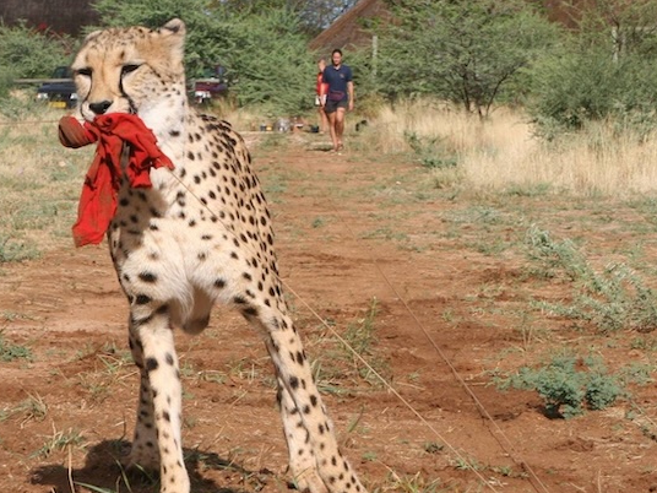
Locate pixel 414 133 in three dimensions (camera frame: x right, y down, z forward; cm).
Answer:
(133, -176, 2150)

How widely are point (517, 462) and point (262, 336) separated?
48.2 inches

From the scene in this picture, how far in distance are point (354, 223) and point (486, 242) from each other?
5.42 feet

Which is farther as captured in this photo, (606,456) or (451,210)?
(451,210)

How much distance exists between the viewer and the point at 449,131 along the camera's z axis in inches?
837

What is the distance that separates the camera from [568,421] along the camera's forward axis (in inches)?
218

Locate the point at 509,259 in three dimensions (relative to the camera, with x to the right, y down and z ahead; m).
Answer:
(1.27, 0.09, 9.82)

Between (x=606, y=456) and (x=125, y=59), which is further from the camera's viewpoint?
(x=606, y=456)

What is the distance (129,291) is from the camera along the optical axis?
402 cm

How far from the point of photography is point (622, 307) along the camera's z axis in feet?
24.2

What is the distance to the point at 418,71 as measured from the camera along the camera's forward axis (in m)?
23.1

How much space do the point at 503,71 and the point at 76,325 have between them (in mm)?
15772

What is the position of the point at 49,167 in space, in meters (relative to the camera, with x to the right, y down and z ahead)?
(-3.43, -0.97, 16.88)

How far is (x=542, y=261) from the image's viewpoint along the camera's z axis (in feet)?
30.2

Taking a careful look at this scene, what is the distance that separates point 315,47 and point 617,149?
88.1 feet

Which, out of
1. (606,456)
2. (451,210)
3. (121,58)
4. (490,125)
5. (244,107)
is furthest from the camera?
(244,107)

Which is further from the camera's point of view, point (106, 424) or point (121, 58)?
point (106, 424)

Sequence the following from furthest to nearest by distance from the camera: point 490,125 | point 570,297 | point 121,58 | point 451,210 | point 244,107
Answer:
1. point 244,107
2. point 490,125
3. point 451,210
4. point 570,297
5. point 121,58

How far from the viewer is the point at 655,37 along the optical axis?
21.6 meters

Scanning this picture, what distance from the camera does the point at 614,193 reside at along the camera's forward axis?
13.7 meters

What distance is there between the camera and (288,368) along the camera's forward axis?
13.4ft

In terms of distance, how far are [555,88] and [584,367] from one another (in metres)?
11.8

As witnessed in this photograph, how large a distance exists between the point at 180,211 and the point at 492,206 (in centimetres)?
935
